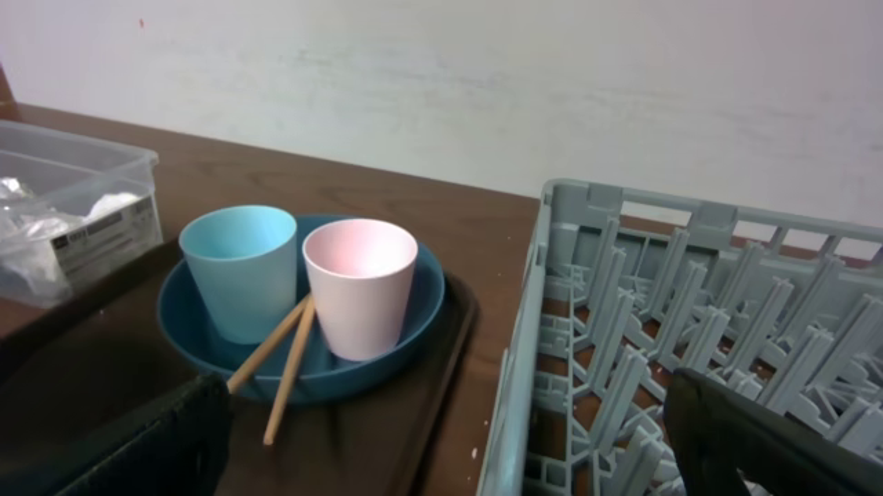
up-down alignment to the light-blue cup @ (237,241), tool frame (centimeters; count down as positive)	6
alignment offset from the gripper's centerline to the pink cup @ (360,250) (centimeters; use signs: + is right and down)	(-6, 7)
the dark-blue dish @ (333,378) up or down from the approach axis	down
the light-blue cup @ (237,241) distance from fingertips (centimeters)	28
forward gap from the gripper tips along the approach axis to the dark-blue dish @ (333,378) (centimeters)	14
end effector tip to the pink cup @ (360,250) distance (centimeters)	24
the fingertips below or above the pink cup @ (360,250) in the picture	below
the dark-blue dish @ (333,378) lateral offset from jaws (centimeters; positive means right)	-6
